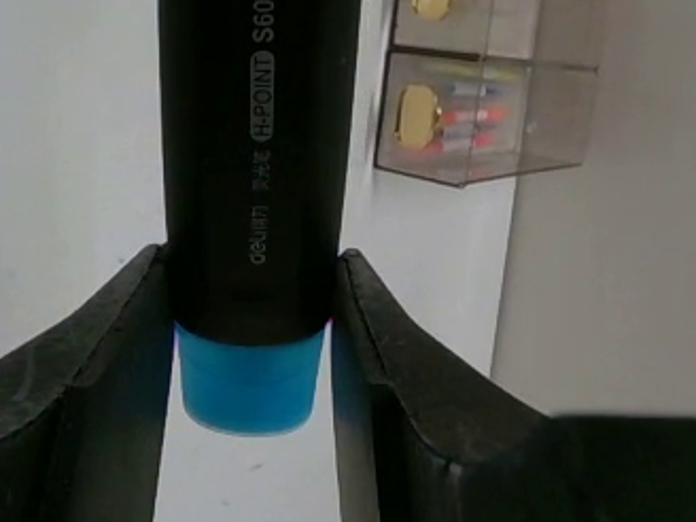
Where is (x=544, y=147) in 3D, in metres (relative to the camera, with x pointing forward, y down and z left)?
(0.698, -0.095, -0.162)

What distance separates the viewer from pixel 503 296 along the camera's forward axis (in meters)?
0.773

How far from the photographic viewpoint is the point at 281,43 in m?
0.098

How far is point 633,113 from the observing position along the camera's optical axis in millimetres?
677

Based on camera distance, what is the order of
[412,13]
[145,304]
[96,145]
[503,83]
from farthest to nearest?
[503,83] → [412,13] → [96,145] → [145,304]

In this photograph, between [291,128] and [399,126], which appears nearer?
[291,128]

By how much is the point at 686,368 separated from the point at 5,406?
68.3 centimetres

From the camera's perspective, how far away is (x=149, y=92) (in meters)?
0.374

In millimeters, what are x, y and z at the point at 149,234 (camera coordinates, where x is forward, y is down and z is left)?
(397, -13, 96)

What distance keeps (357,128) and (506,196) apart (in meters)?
0.251

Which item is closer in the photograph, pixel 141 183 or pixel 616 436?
pixel 616 436

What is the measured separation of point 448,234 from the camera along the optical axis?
0.658 meters

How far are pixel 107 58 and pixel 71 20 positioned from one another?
25 mm

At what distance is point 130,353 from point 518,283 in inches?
27.02

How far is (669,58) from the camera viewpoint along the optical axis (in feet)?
2.143

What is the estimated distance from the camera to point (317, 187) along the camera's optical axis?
0.381 feet

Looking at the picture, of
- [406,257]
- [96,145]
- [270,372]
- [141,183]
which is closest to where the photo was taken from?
[270,372]

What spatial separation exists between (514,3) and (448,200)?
16.9 centimetres

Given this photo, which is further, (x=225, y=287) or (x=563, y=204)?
(x=563, y=204)

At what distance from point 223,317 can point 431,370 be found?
3.1 cm

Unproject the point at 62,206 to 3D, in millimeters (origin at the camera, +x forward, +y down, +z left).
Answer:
(351, -23, 123)

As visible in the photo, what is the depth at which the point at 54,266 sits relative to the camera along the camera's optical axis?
355 millimetres

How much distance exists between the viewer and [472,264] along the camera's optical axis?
70.5cm
